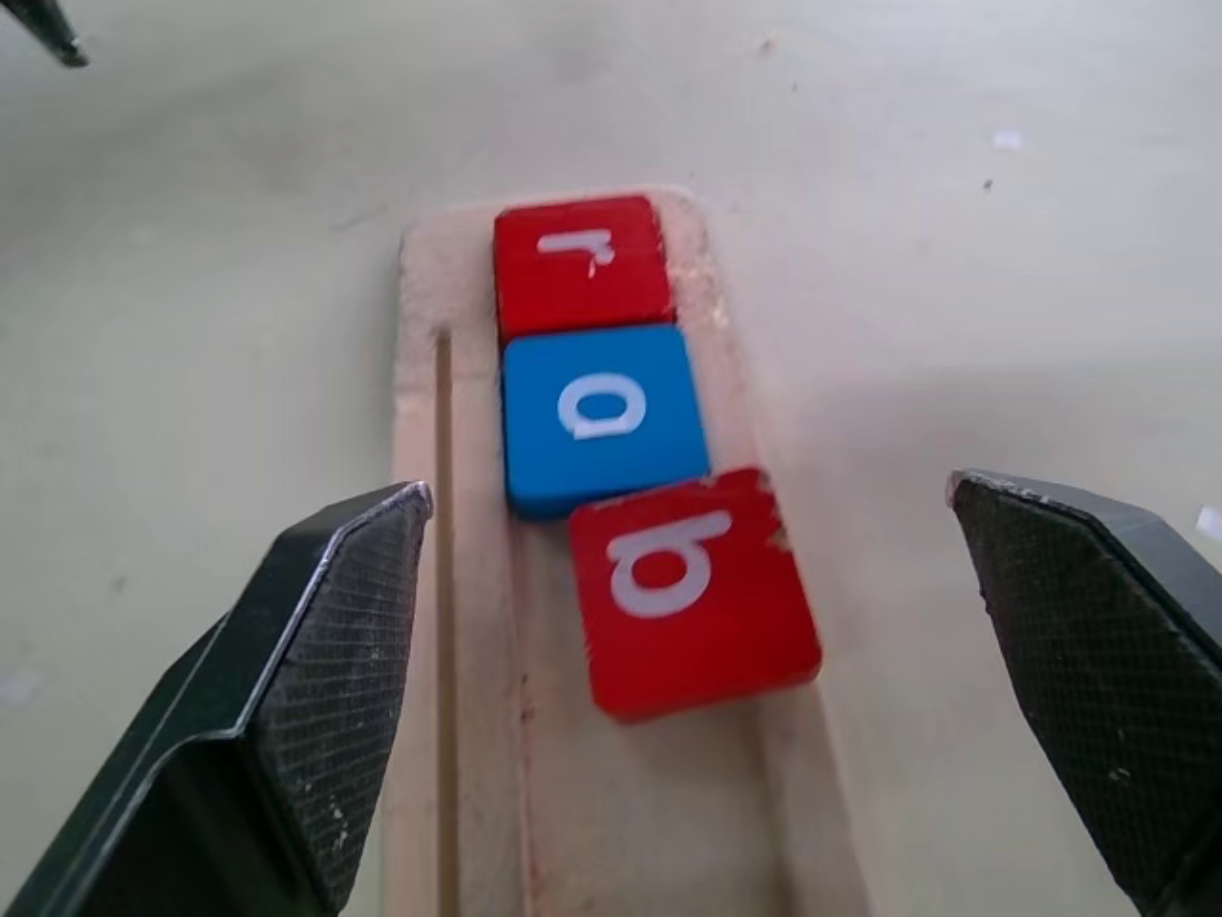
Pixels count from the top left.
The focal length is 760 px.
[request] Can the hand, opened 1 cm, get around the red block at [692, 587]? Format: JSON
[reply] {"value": false}
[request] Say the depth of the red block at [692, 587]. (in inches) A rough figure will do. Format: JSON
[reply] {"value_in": 4}
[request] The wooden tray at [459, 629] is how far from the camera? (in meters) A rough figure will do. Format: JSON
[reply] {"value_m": 0.11}
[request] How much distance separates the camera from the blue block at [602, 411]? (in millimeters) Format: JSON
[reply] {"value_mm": 123}
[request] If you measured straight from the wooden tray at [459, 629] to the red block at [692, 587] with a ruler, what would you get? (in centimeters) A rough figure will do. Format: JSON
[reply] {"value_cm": 3}
